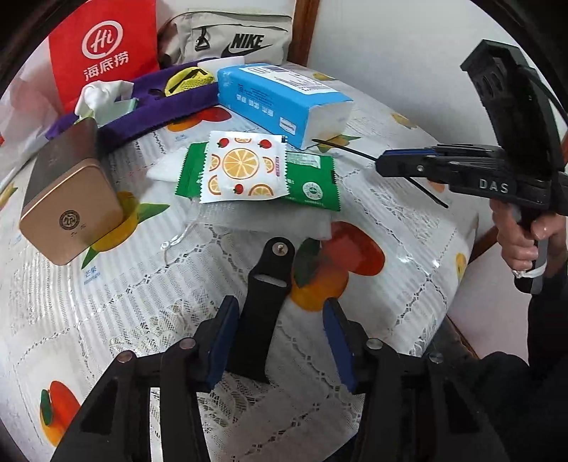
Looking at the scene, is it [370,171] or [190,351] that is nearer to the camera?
[190,351]

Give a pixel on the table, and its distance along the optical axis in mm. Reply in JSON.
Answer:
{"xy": [142, 320], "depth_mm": 107}

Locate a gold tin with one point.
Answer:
(67,199)

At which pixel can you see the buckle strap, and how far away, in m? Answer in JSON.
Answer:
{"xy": [265, 313], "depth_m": 0.123}

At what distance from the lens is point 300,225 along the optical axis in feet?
0.496

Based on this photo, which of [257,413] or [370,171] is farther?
[370,171]

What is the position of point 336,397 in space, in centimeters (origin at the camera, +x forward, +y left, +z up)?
(10.1, -3.2, -8.6)

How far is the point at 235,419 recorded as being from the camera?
0.087m

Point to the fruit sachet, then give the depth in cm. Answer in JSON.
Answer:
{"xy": [243, 167], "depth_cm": 14.8}

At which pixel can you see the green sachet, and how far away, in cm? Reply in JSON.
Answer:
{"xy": [312, 185], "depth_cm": 16.6}

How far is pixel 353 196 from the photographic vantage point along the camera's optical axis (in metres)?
0.187

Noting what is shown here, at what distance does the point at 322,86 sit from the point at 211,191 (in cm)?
19.0

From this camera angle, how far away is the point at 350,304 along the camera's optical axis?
13.3 centimetres

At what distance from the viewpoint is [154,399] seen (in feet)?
0.272

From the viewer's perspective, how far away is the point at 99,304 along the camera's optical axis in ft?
0.341

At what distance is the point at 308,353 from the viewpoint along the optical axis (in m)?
0.113

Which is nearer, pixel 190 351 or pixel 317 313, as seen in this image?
pixel 190 351

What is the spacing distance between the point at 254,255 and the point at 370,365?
98 mm

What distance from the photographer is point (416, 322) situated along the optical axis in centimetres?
13.2

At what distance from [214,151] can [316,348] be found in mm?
152

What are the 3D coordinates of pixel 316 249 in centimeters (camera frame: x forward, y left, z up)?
(15.2, -2.5, -0.2)

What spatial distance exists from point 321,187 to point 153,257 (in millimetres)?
136
